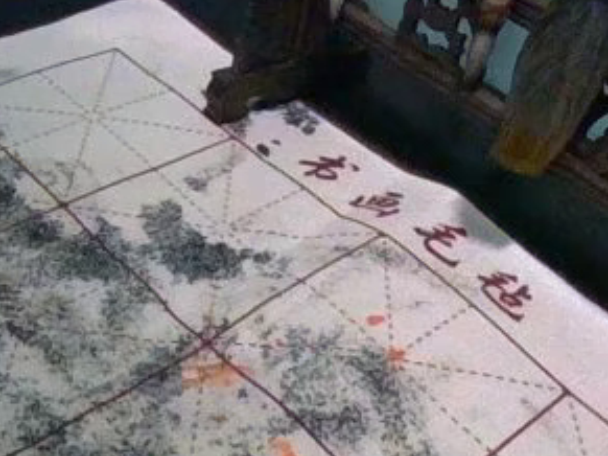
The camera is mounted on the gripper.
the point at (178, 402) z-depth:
28.5 centimeters
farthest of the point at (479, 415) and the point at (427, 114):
The point at (427, 114)
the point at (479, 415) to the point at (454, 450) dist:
2.0 centimeters
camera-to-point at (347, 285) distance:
33.9 centimeters
